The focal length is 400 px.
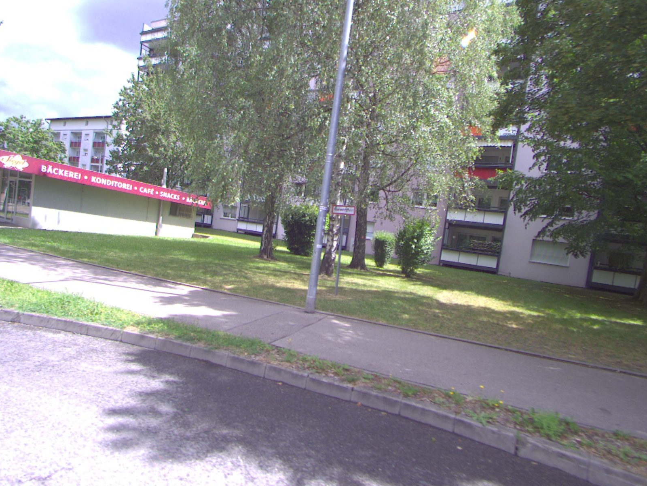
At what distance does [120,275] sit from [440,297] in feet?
28.8

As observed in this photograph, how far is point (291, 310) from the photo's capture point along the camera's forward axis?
739 centimetres

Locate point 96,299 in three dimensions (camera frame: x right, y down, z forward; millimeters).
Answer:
(-3697, 880, 6292)

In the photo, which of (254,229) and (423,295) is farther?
(254,229)

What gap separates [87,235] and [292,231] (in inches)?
405

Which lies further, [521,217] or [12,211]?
[521,217]

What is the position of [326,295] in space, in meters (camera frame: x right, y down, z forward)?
(0.07, 1.19, 9.36)

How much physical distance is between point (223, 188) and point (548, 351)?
6626 mm

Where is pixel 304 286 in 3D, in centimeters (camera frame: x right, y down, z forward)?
(-51, 111, 1063)

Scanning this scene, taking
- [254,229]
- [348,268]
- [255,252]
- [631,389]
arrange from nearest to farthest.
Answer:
[631,389], [348,268], [255,252], [254,229]

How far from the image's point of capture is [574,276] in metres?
25.2

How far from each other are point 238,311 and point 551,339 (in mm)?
5828

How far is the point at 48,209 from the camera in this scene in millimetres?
20009

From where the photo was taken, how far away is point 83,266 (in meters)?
9.56

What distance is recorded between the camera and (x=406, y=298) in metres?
10.6

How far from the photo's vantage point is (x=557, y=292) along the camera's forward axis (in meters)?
19.1

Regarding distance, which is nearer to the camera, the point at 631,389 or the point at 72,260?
the point at 631,389

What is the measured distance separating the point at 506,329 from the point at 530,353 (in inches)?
77.1

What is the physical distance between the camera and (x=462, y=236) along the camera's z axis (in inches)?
1211

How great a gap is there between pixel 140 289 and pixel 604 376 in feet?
25.4

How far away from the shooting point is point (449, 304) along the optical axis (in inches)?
426

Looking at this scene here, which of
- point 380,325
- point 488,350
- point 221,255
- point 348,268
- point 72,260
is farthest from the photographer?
point 348,268

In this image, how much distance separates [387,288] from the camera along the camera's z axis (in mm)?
12625
